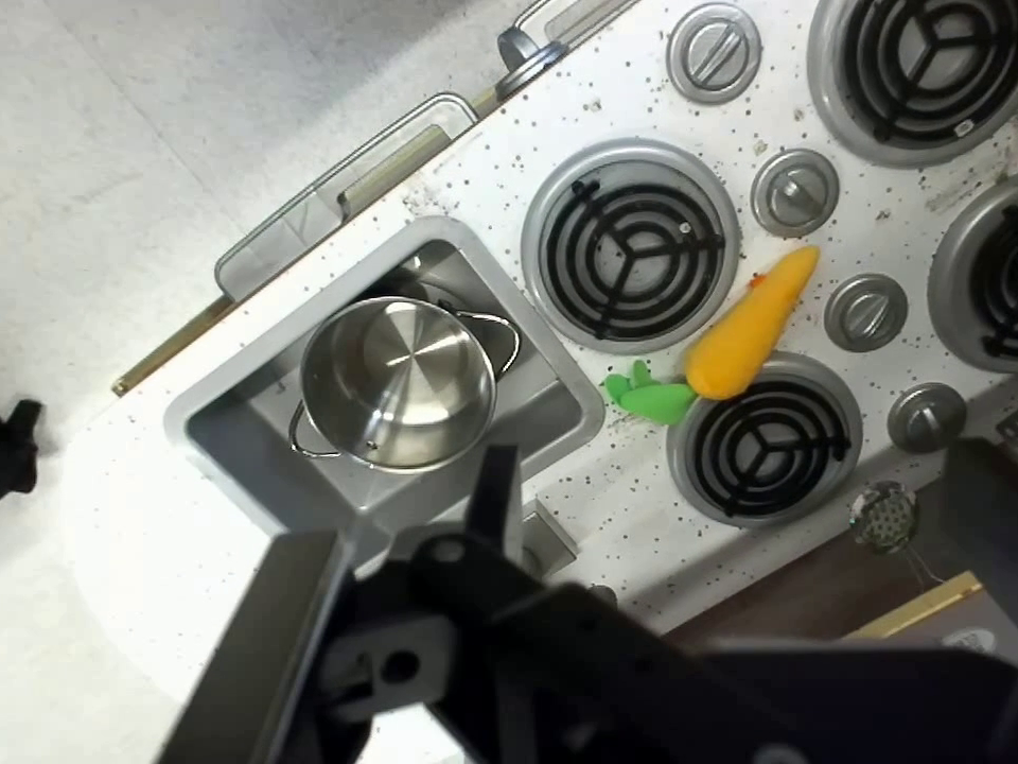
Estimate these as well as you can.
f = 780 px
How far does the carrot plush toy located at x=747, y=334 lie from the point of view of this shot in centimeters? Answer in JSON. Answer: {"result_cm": 47.9}
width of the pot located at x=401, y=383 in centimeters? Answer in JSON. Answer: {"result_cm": 12.8}
